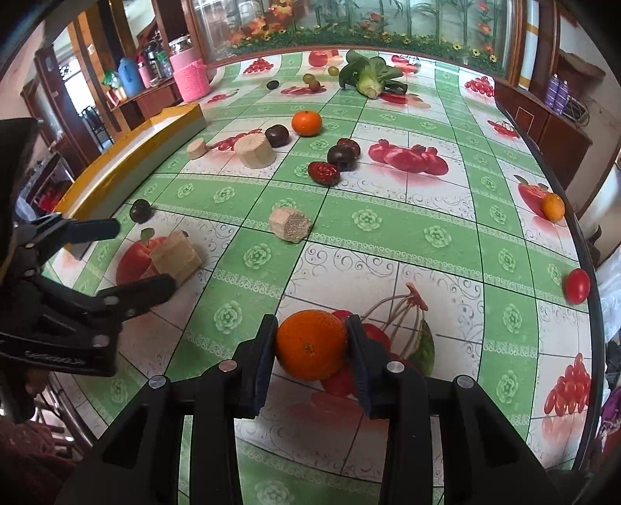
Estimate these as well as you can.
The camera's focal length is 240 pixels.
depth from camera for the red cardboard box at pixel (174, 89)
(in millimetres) Not in frame.
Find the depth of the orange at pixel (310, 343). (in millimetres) 93 millimeters.
